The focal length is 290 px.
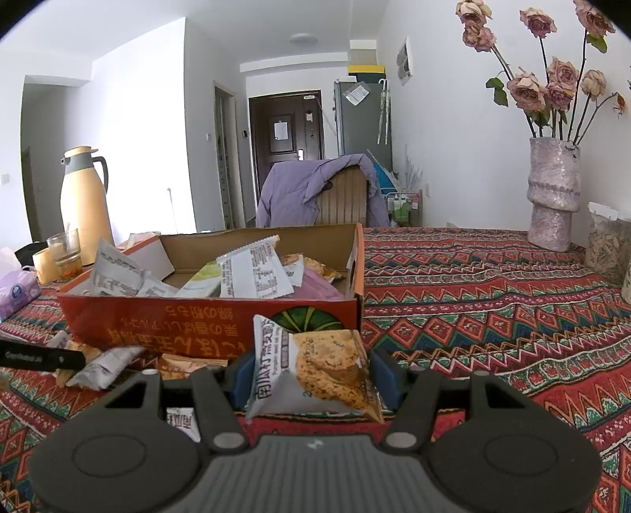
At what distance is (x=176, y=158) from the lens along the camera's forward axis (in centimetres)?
242.8

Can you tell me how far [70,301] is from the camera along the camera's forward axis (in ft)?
0.748

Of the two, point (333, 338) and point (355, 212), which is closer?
point (333, 338)

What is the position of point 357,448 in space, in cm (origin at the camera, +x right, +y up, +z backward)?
(0.8, -3.4, -5.3)

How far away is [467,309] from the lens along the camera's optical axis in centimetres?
29.6

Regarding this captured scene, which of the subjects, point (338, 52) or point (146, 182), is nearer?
point (146, 182)

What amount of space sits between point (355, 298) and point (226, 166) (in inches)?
153.65

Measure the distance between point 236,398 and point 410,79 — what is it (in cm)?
235.3

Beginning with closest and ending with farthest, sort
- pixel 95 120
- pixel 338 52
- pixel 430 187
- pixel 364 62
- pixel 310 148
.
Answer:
pixel 430 187 < pixel 95 120 < pixel 364 62 < pixel 338 52 < pixel 310 148

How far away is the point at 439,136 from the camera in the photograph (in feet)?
4.622

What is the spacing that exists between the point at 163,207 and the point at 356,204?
2.294 m

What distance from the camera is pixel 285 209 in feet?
3.894

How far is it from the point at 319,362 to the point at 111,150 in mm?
3489

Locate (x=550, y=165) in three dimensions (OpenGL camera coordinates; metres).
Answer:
(0.473, 0.241, -0.414)

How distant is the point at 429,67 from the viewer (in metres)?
1.290

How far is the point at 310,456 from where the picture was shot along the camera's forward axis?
5.1 centimetres

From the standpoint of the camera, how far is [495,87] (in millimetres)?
407

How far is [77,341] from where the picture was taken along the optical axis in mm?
256

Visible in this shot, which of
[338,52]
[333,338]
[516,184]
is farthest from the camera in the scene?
[338,52]

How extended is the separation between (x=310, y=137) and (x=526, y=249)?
4.485 m

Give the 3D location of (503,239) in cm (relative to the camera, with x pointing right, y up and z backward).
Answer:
(41.3, 10.1, -54.9)

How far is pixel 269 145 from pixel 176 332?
479.1cm
